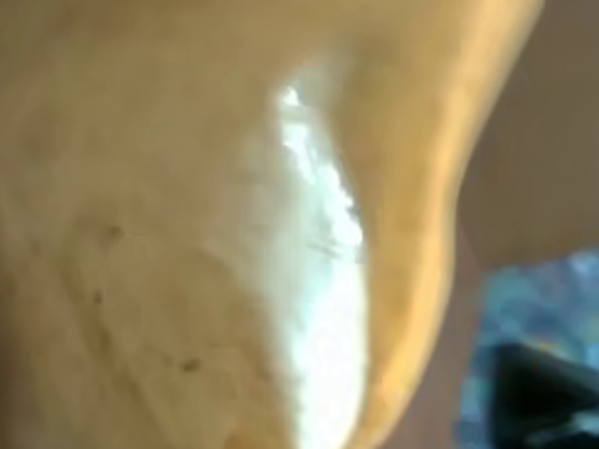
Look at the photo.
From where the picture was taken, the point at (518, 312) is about 100 centimeters away.
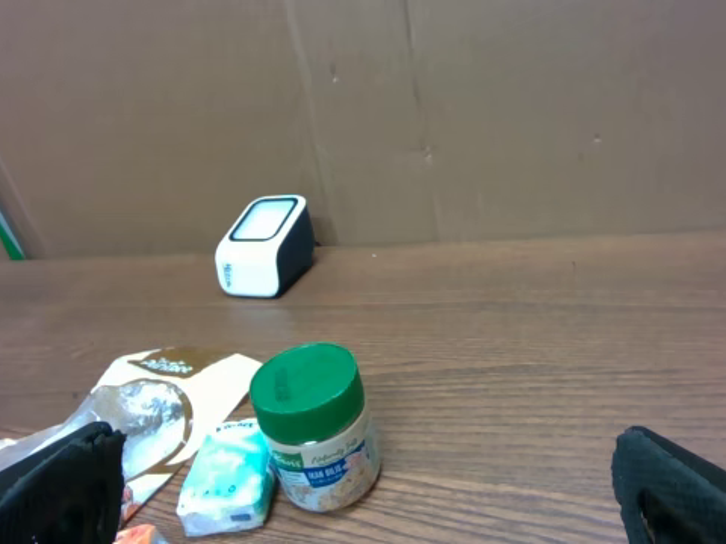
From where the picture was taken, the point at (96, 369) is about 52 centimeters away.
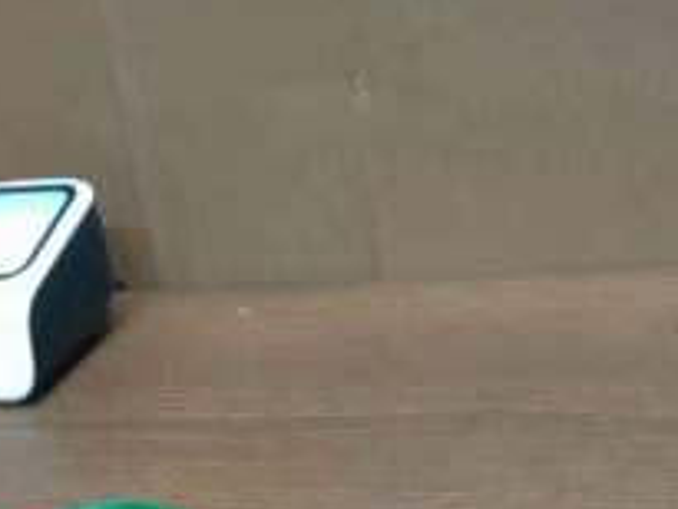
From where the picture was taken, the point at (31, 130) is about 68 centimeters away.
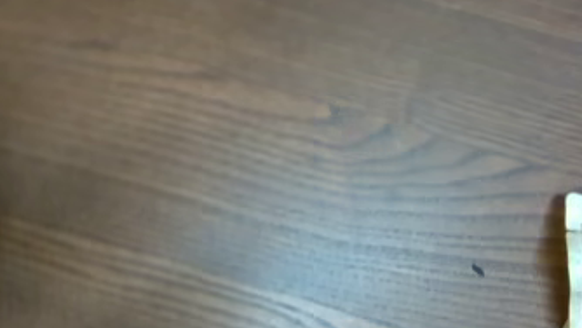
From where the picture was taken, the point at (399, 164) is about 37 centimeters away.
